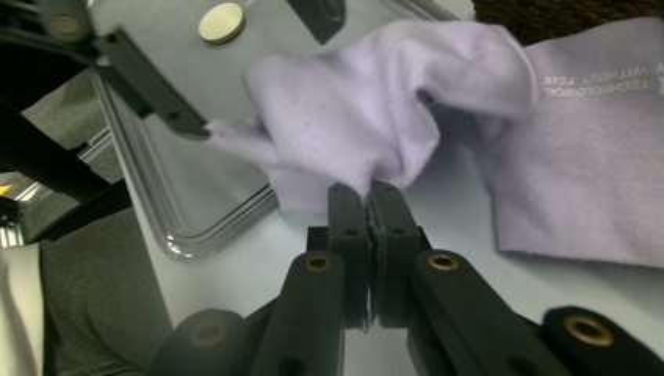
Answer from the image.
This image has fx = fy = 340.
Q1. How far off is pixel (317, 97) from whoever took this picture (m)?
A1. 0.101

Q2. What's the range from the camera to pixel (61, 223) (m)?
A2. 0.469

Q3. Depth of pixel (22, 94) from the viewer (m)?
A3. 1.167

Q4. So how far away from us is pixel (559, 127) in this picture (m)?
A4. 0.122

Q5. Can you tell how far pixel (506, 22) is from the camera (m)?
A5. 0.168

